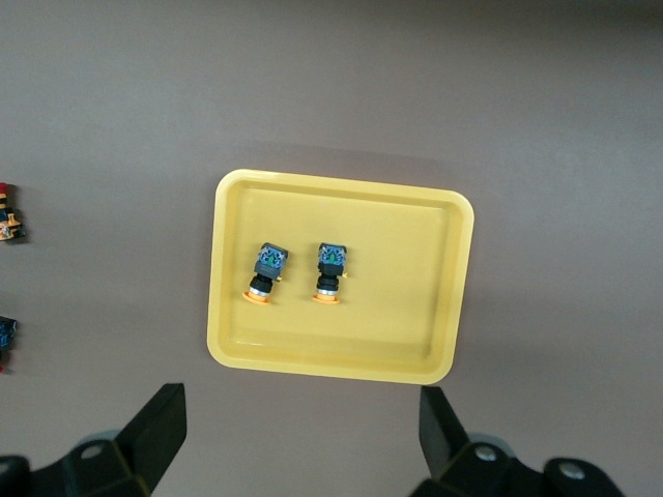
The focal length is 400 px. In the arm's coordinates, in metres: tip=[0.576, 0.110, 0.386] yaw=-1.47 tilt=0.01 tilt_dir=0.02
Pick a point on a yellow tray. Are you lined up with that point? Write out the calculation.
Yellow tray: pixel (406, 235)
Spot straight below the gripper: (322, 267)
Offset right in the image ≈ 0.115 m
Offset up in the image ≈ 0.038 m
Image right, in the arm's axes = (cos(yaw), sin(yaw)) = (cos(-1.47), sin(-1.47)) = (0.101, -0.995)
Image up, in the arm's axes = (-sin(yaw), cos(yaw)) = (0.995, 0.101)
Move = offset right × image right + offset up × image up = 0.115 × (0.101, -0.995) + 0.038 × (0.995, 0.101) = (0.049, -0.111) m
New position = tip + move = (0.576, 0.110) + (0.049, -0.111) = (0.625, -0.001) m
Distance to move = √(0.049² + (-0.111)²) = 0.121 m
Lined up (within 0.02 m)? 0.121 ≥ 0.02, so no
